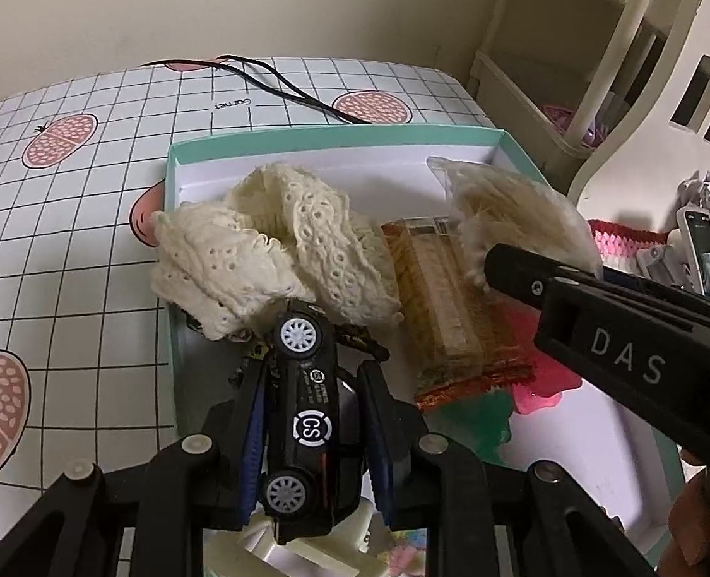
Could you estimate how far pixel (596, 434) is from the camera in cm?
17.2 cm

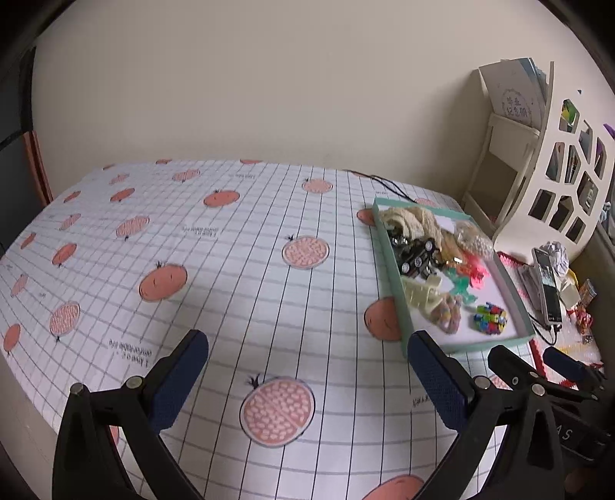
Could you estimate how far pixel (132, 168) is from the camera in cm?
54.6 cm

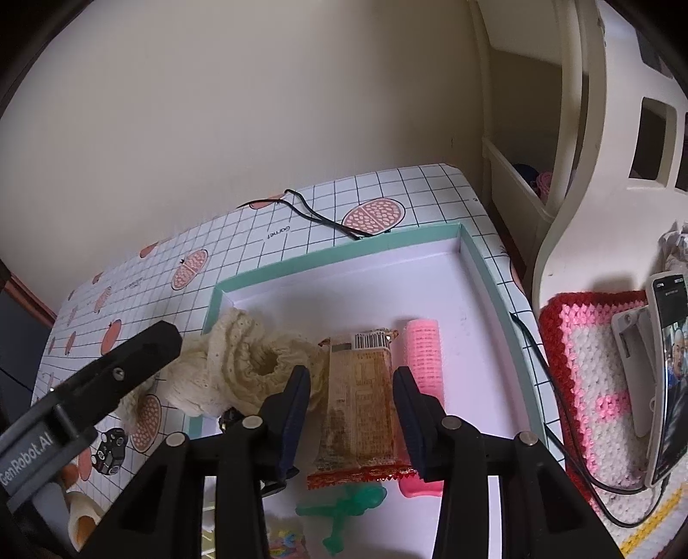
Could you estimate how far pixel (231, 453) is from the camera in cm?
6.2 cm

